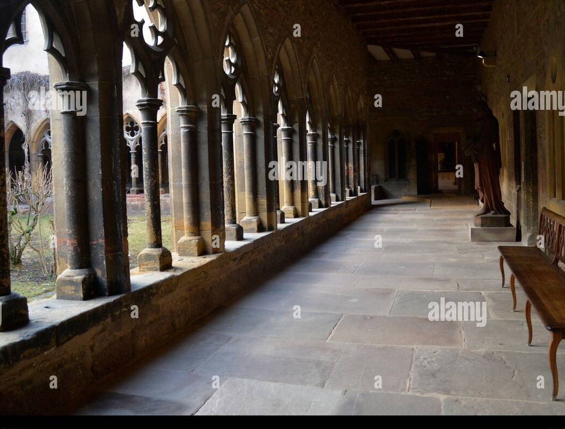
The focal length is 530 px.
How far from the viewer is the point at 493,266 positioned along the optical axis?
524 cm

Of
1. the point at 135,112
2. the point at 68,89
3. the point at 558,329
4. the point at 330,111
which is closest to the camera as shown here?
the point at 558,329

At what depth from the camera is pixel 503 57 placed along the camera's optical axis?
8.85m

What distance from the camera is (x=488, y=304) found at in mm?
3933

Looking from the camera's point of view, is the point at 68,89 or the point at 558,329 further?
the point at 68,89

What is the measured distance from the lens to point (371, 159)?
16053mm

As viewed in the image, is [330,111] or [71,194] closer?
[71,194]

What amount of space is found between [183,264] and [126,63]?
9.86 m

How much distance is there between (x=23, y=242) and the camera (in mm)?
8508

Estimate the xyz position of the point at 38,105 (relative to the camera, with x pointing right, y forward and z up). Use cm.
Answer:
(-530, 1161, 238)

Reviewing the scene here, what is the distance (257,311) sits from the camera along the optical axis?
3.98 metres

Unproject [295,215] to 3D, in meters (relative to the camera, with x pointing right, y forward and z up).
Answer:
(0.18, 6.96, -0.01)

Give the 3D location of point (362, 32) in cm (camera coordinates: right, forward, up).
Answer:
(184, 1194, 417)

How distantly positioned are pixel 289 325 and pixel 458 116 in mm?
13258

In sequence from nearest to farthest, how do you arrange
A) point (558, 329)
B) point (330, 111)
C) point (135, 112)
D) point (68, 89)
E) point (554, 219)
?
point (558, 329) → point (68, 89) → point (554, 219) → point (330, 111) → point (135, 112)

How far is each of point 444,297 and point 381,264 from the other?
1466 mm

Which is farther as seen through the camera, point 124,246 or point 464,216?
point 464,216

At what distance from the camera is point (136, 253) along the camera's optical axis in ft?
28.3

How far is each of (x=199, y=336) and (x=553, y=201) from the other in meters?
3.78

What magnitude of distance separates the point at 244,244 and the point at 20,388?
261cm

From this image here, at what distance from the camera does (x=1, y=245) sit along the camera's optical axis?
2.46 metres

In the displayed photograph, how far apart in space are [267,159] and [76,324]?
131 inches
